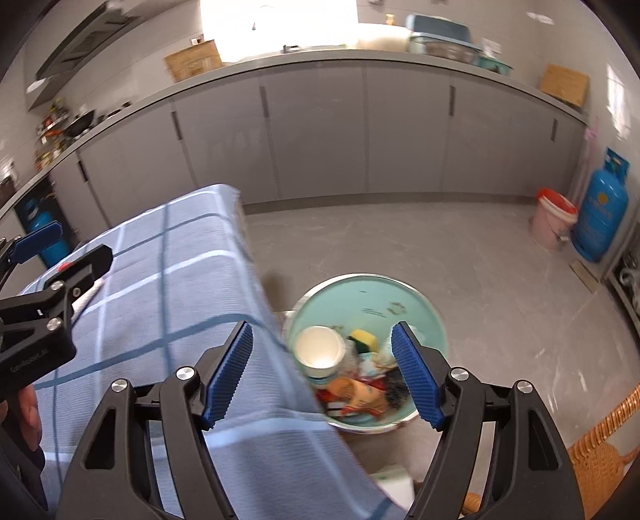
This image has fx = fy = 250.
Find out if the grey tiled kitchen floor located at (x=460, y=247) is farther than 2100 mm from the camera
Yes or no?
no
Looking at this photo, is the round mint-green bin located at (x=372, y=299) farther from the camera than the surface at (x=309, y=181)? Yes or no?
no
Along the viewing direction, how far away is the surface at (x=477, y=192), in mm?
1153 mm
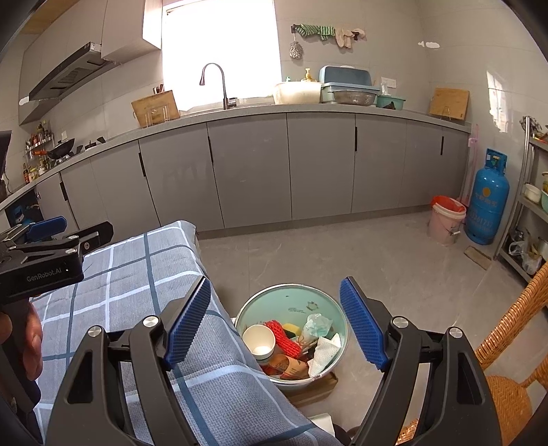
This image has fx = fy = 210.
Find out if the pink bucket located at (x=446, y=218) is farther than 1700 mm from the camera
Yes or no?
no
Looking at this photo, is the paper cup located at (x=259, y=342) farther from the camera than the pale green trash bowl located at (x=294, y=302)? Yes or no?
no
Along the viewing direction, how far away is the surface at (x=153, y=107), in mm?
1242 mm
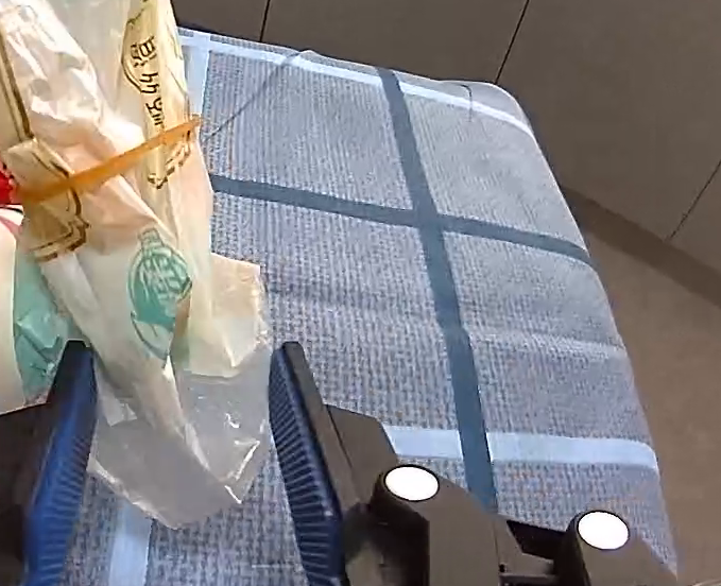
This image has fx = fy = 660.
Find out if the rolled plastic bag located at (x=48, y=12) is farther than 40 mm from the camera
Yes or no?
yes
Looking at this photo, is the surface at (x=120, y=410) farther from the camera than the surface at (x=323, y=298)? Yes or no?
no
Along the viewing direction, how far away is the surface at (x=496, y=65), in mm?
1032 mm
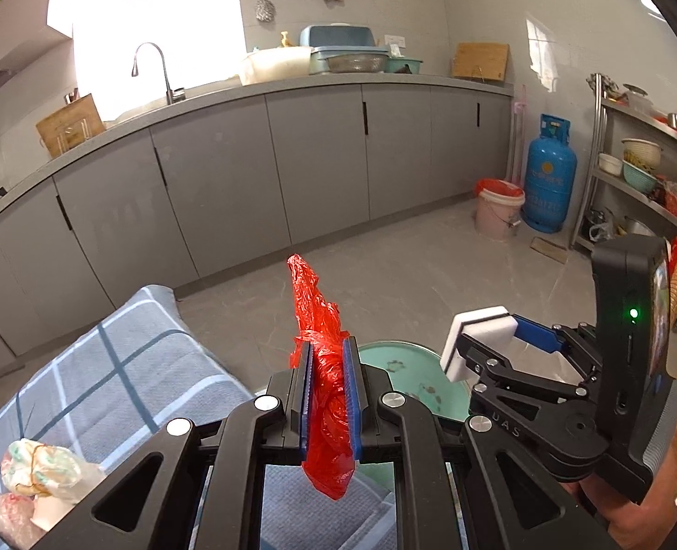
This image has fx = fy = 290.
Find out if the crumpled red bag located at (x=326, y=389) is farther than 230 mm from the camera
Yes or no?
no
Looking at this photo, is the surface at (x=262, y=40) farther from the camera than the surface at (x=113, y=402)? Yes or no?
yes
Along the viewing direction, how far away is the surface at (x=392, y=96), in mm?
1063 mm
